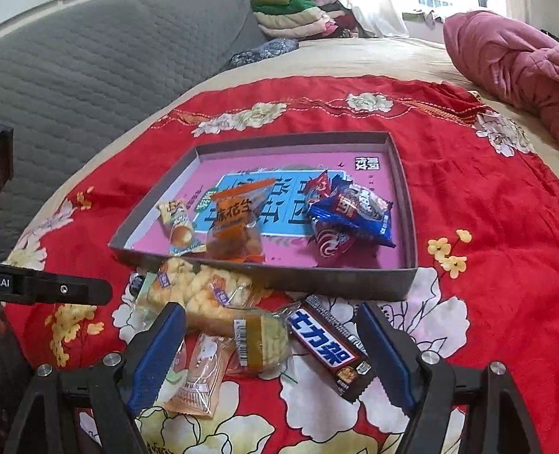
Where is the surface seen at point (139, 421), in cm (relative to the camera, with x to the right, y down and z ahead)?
(-10.1, 14.1, 13.0)

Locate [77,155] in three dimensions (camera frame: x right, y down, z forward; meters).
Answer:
(-0.584, -0.213, 0.571)

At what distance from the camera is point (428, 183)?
26.0 cm

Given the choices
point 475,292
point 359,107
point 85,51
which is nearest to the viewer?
point 475,292

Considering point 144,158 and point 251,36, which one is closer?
point 144,158

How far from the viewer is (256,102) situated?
56.0 centimetres

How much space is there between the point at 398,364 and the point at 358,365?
0.269 feet

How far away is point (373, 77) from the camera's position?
0.539 meters

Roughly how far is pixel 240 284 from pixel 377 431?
0.466 feet

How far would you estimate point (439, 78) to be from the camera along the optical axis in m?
0.577

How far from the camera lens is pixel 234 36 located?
118.9 centimetres

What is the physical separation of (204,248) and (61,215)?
14.72 inches

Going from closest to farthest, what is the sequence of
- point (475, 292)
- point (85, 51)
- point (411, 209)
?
point (475, 292) → point (411, 209) → point (85, 51)

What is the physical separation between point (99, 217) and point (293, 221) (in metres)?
0.335

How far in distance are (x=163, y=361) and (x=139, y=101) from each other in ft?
3.110

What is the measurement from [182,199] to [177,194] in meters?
0.019

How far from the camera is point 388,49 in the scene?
91.9 centimetres

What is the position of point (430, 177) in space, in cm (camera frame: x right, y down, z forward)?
(17.5, -5.8, 26.3)

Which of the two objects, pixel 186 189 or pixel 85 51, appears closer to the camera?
pixel 186 189

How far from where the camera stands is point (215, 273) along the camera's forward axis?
0.197 metres

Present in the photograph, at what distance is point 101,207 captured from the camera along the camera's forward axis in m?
0.384

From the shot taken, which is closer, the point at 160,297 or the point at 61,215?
the point at 160,297

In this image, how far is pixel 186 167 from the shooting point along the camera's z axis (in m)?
0.380
